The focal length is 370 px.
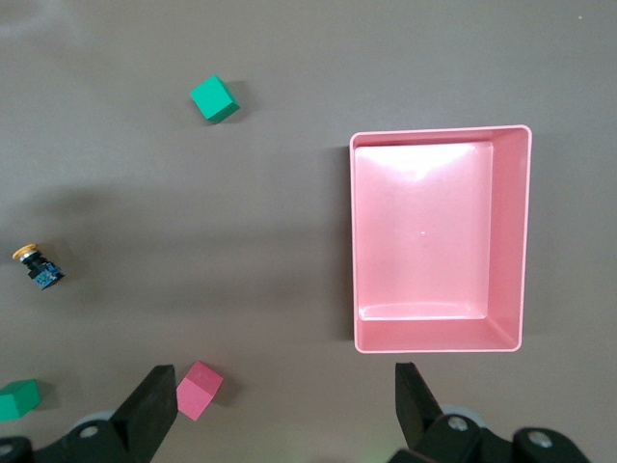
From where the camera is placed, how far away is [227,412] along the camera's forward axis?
2.321 feet

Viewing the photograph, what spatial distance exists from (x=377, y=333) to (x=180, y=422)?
1.402 feet

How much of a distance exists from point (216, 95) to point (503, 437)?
77.3 centimetres

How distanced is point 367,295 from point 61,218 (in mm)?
565

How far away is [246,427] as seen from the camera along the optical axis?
710 millimetres

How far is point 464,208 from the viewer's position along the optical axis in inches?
24.11

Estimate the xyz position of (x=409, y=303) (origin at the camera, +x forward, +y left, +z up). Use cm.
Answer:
(64.7, -17.1, -12.2)

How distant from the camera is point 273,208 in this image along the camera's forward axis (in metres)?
0.64

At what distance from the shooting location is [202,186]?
638mm

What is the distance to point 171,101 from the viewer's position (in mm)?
618

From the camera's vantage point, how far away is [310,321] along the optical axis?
0.67 m

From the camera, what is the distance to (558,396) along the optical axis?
0.66 meters

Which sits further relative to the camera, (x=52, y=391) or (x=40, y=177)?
(x=52, y=391)

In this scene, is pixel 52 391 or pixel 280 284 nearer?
pixel 280 284

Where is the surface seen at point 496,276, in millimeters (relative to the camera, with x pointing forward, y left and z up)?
(603, -303, -70)

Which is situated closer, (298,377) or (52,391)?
(298,377)

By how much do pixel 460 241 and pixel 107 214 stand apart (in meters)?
0.61

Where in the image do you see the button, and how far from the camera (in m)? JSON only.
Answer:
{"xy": [38, 267], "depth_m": 0.648}
